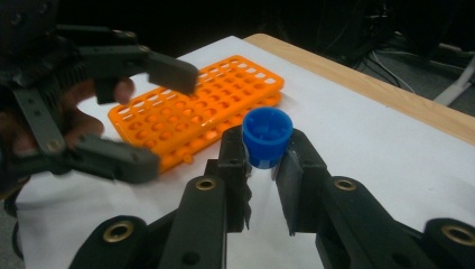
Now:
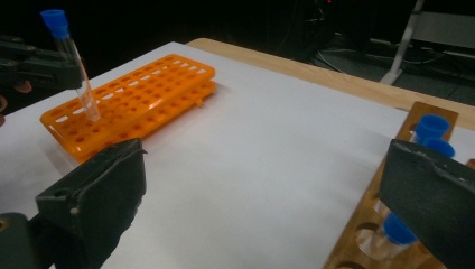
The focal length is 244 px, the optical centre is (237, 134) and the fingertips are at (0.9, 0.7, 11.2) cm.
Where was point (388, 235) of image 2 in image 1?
out of view
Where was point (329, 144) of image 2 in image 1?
[411, 189]
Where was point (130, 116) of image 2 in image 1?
[196, 124]
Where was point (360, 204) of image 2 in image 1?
out of view
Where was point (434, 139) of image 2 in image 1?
out of view
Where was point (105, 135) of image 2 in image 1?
[172, 143]
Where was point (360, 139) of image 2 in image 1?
[446, 188]
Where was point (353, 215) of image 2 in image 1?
out of view
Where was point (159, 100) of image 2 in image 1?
[227, 110]
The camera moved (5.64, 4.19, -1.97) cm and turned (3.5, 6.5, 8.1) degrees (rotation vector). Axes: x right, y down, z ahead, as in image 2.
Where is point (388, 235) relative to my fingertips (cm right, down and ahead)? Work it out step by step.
Match in image 1: out of view, so can't triangulate
Estimated depth ≈ 13.5 cm
Right of the camera = (x - centre x) × depth / focal length = (388 - 237) × 13.5 / 244 = 8.4 cm
Down from the camera = (y - centre y) × depth / focal length = (235 - 134) × 13.5 / 244 = 5.6 cm
Offset = (right, down, depth) - fingertips = (8.4, 5.6, 13.5) - (0.9, 0.7, 11.2) = (7.5, 4.9, 2.3) cm
Is that point where the fingertips would close? no
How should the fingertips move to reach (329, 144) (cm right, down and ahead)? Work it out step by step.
Match in image 1: (411, 189)
Lens distortion: small
Corrected for the turn = (411, 189) rotated by (-3.5, -6.5, -8.1) degrees = (381, 178)
Parallax in x = 381 - 329 = 52 px
Pixels from centre = 381 - 237 = 144 px
Depth = (focal length × move right - pixels from centre × move ahead) / parallax = (244 × 5.64 - 144 × (-1.97)) / 52 = (1376.16 - (-283.68)) / 52 = 1659.84 / 52 = 31.9 cm
Right of the camera ≈ 12.2 cm
Down from the camera ≈ 1.3 cm
Offset = (right, down, depth) - fingertips = (12.2, 1.3, 31.9) - (0.9, 0.7, 11.2) = (11.3, 0.6, 20.7) cm
Is that point where the fingertips would close? no
